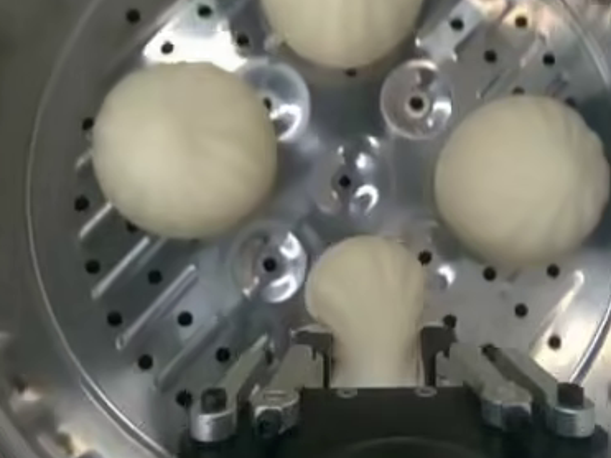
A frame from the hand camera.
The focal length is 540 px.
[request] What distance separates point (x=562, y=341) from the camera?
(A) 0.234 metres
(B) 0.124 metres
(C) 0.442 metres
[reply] (A) 0.234 metres
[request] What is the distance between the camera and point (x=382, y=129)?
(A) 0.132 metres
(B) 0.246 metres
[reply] (B) 0.246 metres
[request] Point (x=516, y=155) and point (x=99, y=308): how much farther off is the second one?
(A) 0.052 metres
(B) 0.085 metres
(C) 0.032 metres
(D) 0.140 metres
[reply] (A) 0.052 metres
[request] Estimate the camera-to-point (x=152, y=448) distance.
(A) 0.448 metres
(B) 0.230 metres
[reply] (B) 0.230 metres
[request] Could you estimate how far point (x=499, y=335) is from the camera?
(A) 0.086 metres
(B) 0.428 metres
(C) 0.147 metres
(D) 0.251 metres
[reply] (D) 0.251 metres
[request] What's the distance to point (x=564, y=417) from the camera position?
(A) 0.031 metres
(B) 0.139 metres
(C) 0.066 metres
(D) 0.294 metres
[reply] (B) 0.139 metres
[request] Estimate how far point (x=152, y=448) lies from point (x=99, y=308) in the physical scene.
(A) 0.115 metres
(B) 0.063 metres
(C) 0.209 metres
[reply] (B) 0.063 metres
